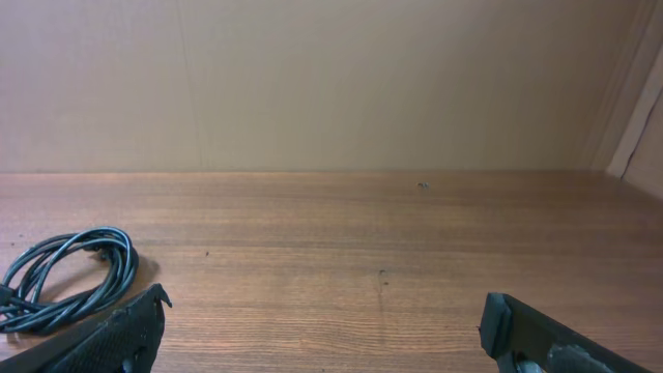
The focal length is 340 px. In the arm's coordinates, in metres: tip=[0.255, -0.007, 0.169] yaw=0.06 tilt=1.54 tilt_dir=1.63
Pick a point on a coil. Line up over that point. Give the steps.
Coil: at (68, 279)
Spot straight below the gripper: below the image
Error right in the image: about -0.290 m
Error up in the image: about 0.215 m
Image right, in the arm's axes = (cos(yaw), sin(yaw)) = (cos(0.06), sin(0.06)) = (0.998, 0.060)
Image up, in the arm's axes = (-sin(yaw), cos(yaw)) = (-0.060, 0.998)
Move = error right * image right + error up * image up = -0.290 * (0.998, 0.060) + 0.215 * (-0.060, 0.998) = (-0.302, 0.197) m
Target = tip + move = (0.255, -0.007) + (-0.302, 0.197) = (-0.047, 0.190) m
Length of the move = sqrt((-0.302)^2 + 0.197^2) = 0.361 m
Already lined up (within 0.02 m)? 0.361 >= 0.02, so no
